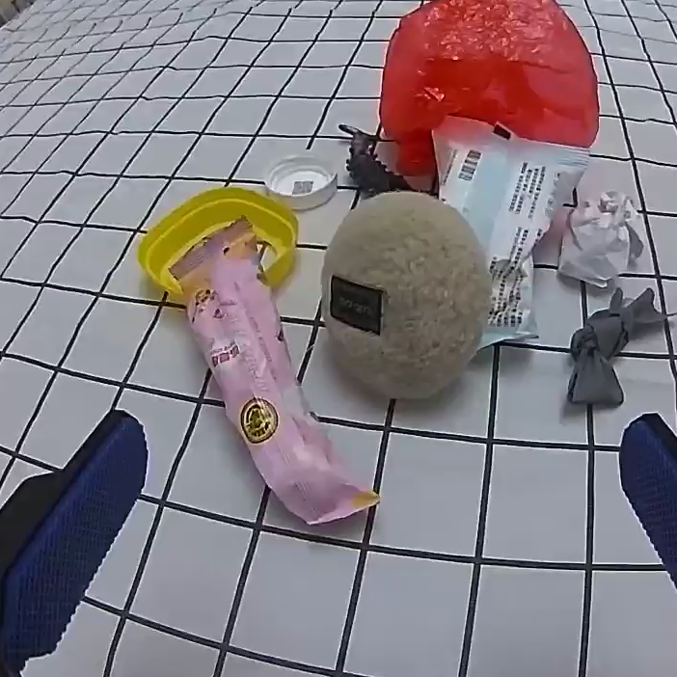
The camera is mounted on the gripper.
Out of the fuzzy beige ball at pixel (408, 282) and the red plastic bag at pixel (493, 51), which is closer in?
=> fuzzy beige ball
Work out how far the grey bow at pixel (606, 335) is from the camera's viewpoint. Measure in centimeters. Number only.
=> 22.5
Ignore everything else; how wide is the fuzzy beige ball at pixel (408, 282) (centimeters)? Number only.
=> 6.1
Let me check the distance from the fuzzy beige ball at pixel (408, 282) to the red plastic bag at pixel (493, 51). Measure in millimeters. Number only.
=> 115
